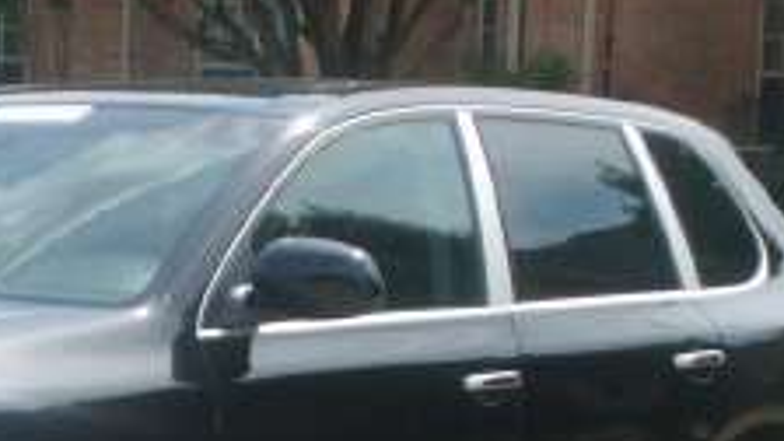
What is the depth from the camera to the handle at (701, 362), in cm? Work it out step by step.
Opposite edges: (671, 364), (726, 360)
Physical span across the line of sight ≈ 13.8 cm
Span in pixels = √((726 − 671)² + (364 − 360)²) = 55 px
Focal length ≈ 3480 px
Depth = focal length × physical span ÷ span in pixels = 3480 × 13.8 ÷ 55 = 873.2 cm
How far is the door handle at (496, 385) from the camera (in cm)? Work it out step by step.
Opposite edges: (461, 388), (524, 380)
Physical span across the line of sight ≈ 14.6 cm
Span in pixels = √((524 − 461)² + (388 − 380)²) = 64 px
Depth = focal length × physical span ÷ span in pixels = 3480 × 14.6 ÷ 64 = 793.9 cm
